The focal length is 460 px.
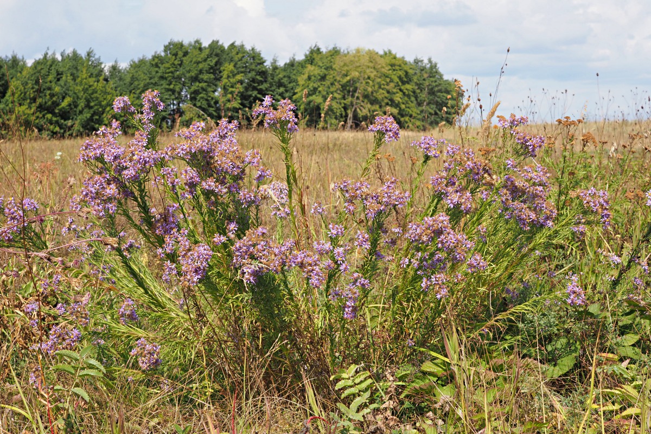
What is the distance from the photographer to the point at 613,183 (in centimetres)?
584

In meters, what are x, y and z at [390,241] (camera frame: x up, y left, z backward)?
(-0.15, -0.40, -2.79)

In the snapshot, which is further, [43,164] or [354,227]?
[43,164]

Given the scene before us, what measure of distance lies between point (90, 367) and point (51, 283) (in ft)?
2.70

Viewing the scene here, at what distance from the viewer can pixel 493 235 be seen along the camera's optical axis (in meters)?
3.19

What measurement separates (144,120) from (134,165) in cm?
41

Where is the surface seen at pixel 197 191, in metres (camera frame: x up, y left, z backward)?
(0.14, 0.72, -2.57)

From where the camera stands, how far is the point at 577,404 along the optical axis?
2.74 meters

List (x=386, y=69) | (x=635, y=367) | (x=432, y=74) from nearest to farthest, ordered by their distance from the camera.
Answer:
(x=635, y=367) < (x=386, y=69) < (x=432, y=74)

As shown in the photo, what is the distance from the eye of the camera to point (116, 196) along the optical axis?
2.71m

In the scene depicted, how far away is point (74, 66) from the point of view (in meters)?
32.0

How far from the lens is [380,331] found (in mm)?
2855

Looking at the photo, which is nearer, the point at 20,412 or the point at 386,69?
the point at 20,412

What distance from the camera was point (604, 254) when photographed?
3.82 m

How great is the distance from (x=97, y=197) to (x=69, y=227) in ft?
2.23

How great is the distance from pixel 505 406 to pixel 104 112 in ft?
97.2

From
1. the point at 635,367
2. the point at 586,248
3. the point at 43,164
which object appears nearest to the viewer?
the point at 635,367

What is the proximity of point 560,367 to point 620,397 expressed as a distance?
0.37m

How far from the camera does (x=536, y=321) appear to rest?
3.18 m

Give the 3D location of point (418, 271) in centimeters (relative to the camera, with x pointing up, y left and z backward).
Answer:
(-32, -55, -271)

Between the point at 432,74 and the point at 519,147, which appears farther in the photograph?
the point at 432,74

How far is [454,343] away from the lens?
88.2 inches

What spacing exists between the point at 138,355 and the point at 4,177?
6.01 m
